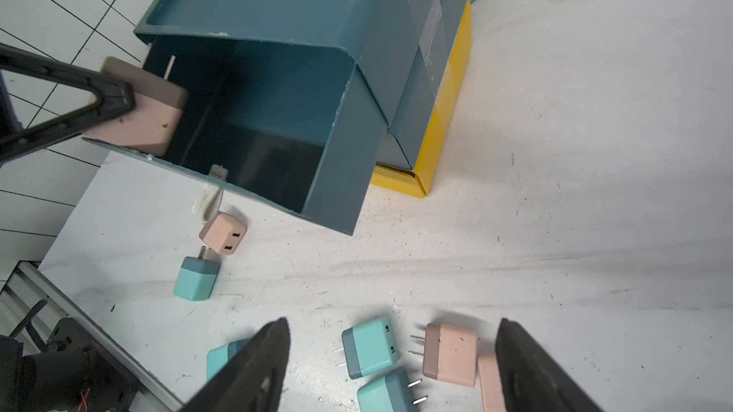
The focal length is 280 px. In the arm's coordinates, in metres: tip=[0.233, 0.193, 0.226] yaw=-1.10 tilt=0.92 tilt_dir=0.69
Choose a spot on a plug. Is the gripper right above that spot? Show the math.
Plug: at (451, 343)
Where the gripper would land: (452, 322)
Offset right in the picture ≈ 0.001 m
Offset up in the picture ≈ -0.015 m
Picture right, in the arm's axes = (cos(yaw), sin(yaw)) = (cos(-1.10), sin(-1.10)) = (0.454, -0.891)
Picture up, in the arm's axes = (-sin(yaw), cos(yaw)) = (0.891, 0.454)
Move = offset right · picture right + offset up · picture up = 0.001 · (0.454, -0.891) + (-0.015) · (0.891, 0.454) = (-0.013, -0.008) m
Target = tip + move = (0.233, 0.193) + (-0.013, -0.008) = (0.220, 0.185) m
Length of the move = √((-0.013)² + (-0.008)²) = 0.015 m
Lined up (within 0.02 m)? 0.015 < 0.02, so yes
